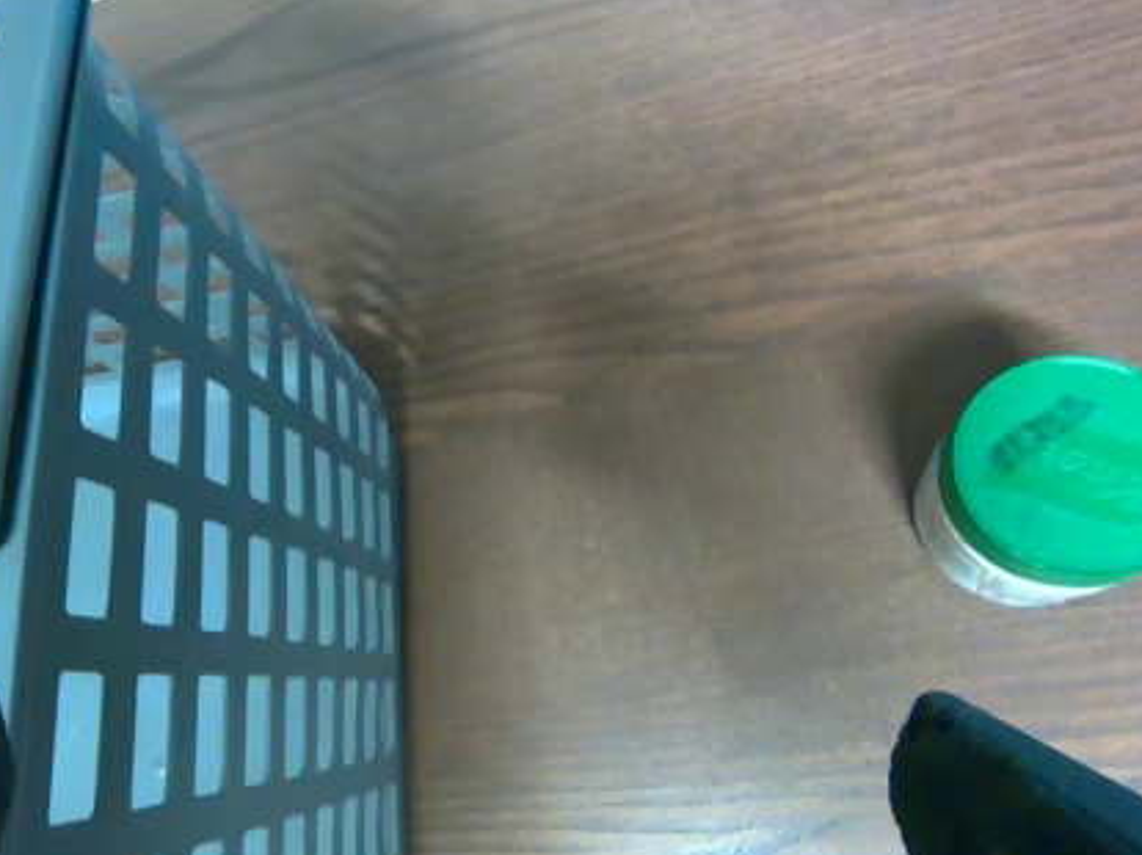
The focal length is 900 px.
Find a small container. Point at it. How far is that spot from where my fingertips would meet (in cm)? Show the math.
Where the fingertips would meet: pixel (444, 740), depth ~ 9.5 cm
Small container: pixel (1068, 486), depth ~ 24.9 cm
Forward = object depth - fingertip depth = 24.9 - 9.5 = 15.4 cm
Right of the fingertips ~ 17.3 cm
Down from the fingertips ~ -1.6 cm
Distance = sqrt(forward**2 + right**2 + down**2) = sqrt(15.4**2 + 17.3**2 + (-1.6)**2) = 23.2 cm
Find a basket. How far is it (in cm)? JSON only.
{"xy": [20, 481], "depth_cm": 13.3}
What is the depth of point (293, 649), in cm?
24.9
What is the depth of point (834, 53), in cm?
40.1
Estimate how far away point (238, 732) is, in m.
0.21
